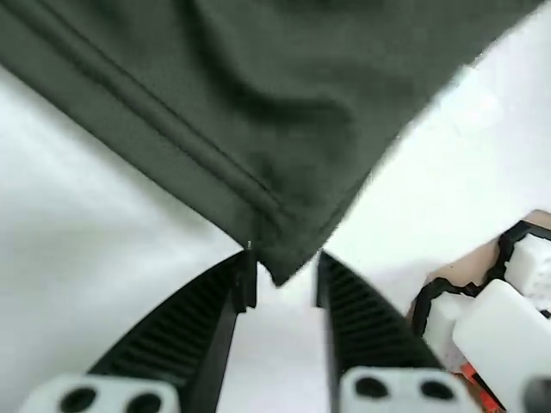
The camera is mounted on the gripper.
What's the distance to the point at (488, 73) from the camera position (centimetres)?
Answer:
15.4 centimetres
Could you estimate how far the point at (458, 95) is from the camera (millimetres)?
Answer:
156 millimetres
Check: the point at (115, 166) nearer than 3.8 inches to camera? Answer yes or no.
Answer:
No
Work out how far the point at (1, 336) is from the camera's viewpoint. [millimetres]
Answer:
155 millimetres
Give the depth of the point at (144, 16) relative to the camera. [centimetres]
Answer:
11.1 centimetres
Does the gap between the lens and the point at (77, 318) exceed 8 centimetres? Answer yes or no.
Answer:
Yes
